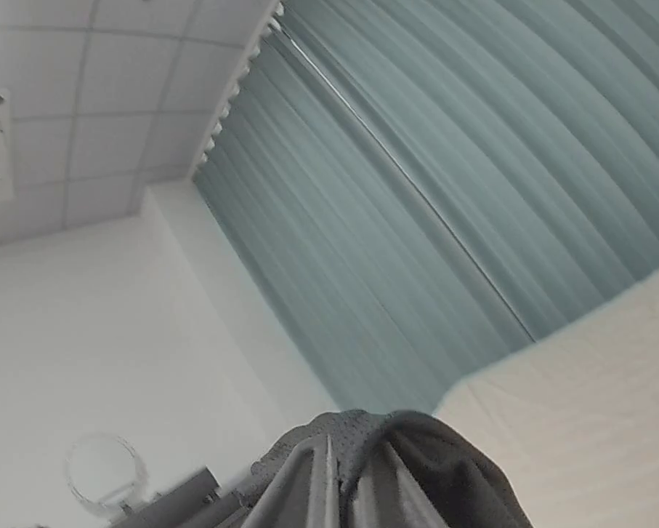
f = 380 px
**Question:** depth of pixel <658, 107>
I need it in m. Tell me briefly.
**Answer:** The z-distance from the camera to pixel <658, 107> is 1.2 m.

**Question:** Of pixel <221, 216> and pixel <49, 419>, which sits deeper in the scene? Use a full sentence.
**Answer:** Of pixel <221, 216> and pixel <49, 419>, the one farther from the camera is pixel <221, 216>.

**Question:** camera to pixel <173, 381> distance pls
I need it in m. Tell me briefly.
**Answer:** Looking through the camera, pixel <173, 381> is about 2.7 m away.

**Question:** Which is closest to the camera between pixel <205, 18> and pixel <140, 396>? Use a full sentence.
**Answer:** Of pixel <205, 18> and pixel <140, 396>, the camera is closer to pixel <205, 18>.

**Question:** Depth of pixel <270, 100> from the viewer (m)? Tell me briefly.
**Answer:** The picture puts pixel <270, 100> at a depth of 2.5 m.

